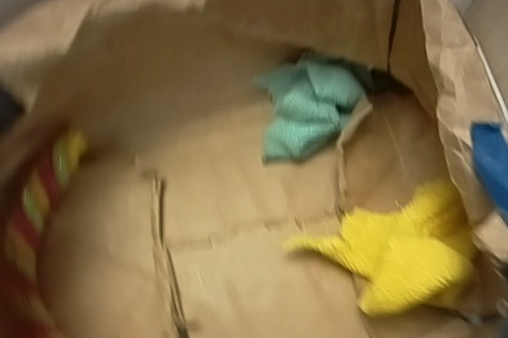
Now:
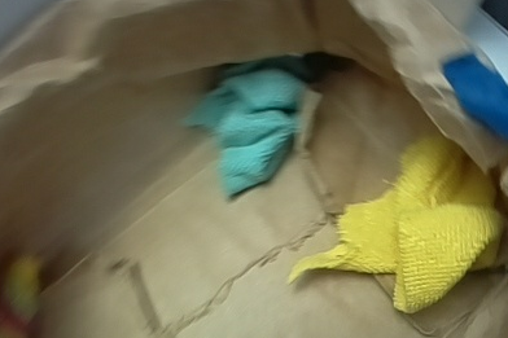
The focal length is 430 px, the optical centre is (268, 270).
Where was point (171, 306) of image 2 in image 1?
[179, 227]
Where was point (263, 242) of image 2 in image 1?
[275, 209]
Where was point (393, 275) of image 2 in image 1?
[368, 280]
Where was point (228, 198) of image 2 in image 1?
[263, 160]
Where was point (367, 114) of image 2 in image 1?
[406, 141]
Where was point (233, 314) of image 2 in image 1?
[226, 255]
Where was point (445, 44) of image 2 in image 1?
[481, 109]
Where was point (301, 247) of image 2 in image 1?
[305, 227]
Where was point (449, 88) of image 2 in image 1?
[469, 145]
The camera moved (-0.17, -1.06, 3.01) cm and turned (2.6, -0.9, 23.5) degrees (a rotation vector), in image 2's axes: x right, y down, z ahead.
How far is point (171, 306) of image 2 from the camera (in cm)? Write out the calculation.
Match in image 1: (179, 227)
Lens distortion: small
With the camera's turn undone = (179, 227) rotated by (-2.6, 0.9, -23.5) degrees = (180, 284)
Parallax in y = 284 - 306 = -22 px
Pixels from centre = 284 - 270 = 14 px
Depth = (focal length * move down - pixels from centre * move ahead) / parallax = (430 * (-1.06) - 14 * 3.01) / (-22) = (-455.8 - 42.14) / (-22) = -497.94 / (-22) = 22.6 cm
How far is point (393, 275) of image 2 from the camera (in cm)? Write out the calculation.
Match in image 1: (368, 280)
Lens distortion: small
With the camera's turn undone = (368, 280) rotated by (-2.6, 0.9, -23.5) degrees = (375, 257)
Parallax in x = 375 - 393 = -18 px
Pixels from centre = 375 - 268 = 107 px
Depth = (focal length * move right - pixels from centre * move ahead) / parallax = (430 * (-0.17) - 107 * 3.01) / (-18) = (-73.1 - 322.07) / (-18) = -395.17 / (-18) = 22.0 cm
